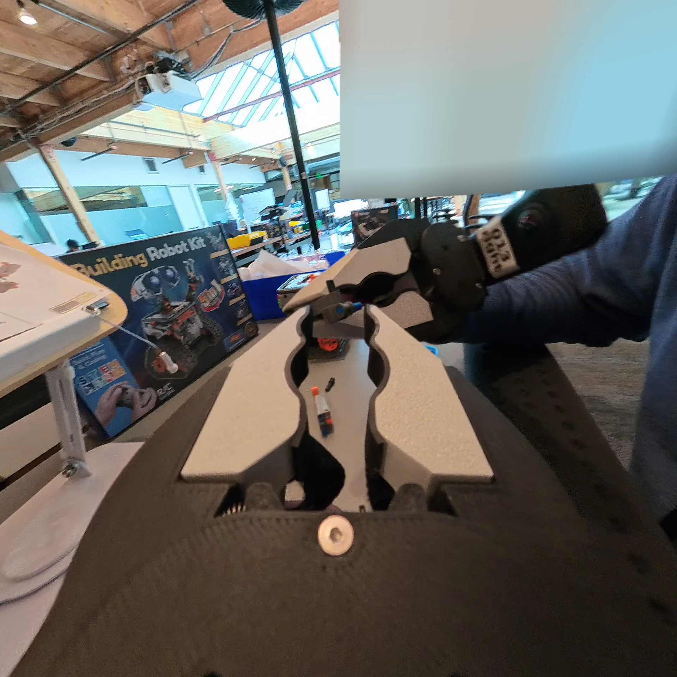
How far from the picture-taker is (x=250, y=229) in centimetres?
438.5

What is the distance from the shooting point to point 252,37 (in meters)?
3.590

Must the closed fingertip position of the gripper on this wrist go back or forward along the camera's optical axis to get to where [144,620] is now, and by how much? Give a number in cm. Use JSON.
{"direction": "back", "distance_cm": 11.1}

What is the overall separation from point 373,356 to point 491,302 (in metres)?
0.267

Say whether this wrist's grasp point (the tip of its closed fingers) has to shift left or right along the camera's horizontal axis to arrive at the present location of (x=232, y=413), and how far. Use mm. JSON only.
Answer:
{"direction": "left", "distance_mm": 29}

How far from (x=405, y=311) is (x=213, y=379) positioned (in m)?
0.141

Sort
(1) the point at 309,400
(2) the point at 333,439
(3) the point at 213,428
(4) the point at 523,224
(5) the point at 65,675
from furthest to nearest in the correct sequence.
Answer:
(1) the point at 309,400
(2) the point at 333,439
(4) the point at 523,224
(3) the point at 213,428
(5) the point at 65,675

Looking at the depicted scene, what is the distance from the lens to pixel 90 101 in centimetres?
409.9

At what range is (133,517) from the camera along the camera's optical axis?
5.5cm

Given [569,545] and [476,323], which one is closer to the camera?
[569,545]

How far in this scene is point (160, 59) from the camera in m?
3.490

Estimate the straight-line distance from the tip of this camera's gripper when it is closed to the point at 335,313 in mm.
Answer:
4

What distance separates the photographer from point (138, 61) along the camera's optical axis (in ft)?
12.315

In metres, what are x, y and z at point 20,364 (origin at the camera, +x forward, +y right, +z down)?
(0.203, -0.227, 0.018)

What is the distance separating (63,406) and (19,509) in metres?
0.124

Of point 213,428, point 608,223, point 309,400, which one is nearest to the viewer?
point 213,428

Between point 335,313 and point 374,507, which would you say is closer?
point 335,313

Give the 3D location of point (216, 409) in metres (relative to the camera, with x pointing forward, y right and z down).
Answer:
(0.078, -0.033, 0.020)

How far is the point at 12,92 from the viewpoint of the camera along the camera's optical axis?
12.858 feet

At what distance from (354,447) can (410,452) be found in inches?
9.52

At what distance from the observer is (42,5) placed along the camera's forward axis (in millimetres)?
2952

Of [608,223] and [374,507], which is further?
[374,507]

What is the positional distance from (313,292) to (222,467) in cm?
12.4

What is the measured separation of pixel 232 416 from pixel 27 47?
596.6 centimetres

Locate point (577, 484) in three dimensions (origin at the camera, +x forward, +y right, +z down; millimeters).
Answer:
(201, 169, 103)

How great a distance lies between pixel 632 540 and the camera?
6.58 inches

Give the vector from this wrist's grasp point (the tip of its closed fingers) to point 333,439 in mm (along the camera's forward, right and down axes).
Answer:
(155, -6, 124)
